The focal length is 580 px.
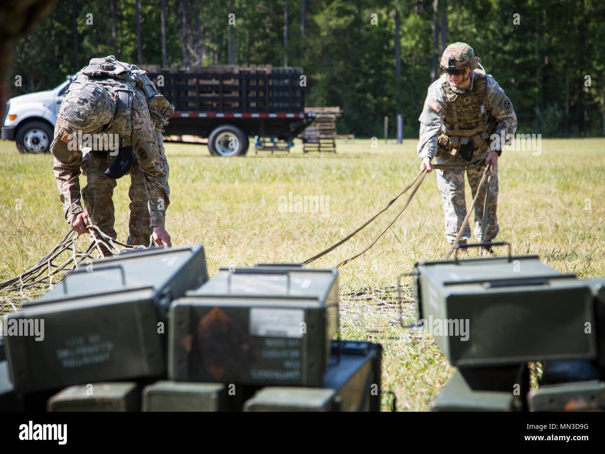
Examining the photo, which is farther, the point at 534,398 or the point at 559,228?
the point at 559,228

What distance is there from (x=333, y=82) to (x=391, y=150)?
74.3ft

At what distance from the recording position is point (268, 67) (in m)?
17.2

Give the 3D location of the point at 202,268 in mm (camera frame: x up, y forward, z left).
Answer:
(-165, 2339, 402)

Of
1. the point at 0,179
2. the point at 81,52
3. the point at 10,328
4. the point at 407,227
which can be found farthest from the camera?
the point at 81,52

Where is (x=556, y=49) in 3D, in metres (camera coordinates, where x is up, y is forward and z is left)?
(12.83, 41.84, -18.36)

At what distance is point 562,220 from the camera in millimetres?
7056

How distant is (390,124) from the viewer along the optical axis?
43.6m

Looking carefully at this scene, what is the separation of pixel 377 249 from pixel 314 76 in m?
37.6

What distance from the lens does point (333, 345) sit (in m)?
2.06

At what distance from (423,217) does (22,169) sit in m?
7.39

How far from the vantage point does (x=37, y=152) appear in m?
14.1

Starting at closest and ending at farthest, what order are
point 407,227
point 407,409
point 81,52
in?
point 407,409, point 407,227, point 81,52

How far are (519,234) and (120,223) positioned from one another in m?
4.48

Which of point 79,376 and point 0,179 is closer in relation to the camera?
point 79,376

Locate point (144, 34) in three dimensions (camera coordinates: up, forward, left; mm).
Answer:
(14604, 44056, 11957)

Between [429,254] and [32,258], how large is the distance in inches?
136

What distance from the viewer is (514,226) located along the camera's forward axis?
6.67m

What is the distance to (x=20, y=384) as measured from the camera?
1.75m

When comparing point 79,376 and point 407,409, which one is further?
point 407,409

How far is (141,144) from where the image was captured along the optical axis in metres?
4.19

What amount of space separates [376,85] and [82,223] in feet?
138

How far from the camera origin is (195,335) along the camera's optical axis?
67.3 inches
